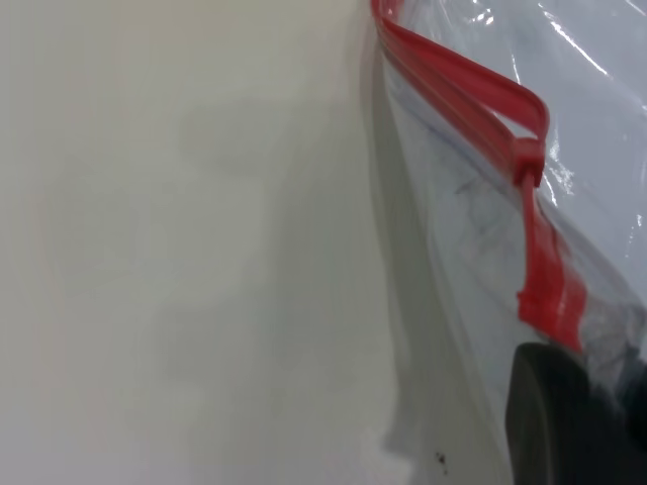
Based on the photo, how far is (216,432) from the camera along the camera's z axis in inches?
8.66

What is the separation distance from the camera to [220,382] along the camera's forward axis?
226 mm

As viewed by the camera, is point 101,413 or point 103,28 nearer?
point 101,413

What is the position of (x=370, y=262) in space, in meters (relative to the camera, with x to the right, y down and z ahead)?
(0.016, 0.005, 0.240)

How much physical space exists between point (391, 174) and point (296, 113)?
0.051m

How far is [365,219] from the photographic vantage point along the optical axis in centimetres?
24.7

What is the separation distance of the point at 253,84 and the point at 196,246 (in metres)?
0.080

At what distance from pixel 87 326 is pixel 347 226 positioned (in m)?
0.106

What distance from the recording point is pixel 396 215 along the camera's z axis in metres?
0.247

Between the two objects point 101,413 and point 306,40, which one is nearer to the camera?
point 101,413

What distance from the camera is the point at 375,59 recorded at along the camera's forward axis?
0.916 feet

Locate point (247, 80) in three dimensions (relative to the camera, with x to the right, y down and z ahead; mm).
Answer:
(-37, -76, 277)

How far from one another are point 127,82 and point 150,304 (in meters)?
0.106

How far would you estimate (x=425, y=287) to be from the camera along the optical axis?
23.6 cm

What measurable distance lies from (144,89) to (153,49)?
0.072 feet

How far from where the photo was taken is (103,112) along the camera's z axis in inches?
10.72

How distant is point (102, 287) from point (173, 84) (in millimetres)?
97

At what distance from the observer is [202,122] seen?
269 mm

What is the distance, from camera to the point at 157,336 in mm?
234

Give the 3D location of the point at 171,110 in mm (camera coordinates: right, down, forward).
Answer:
(-69, -61, 272)
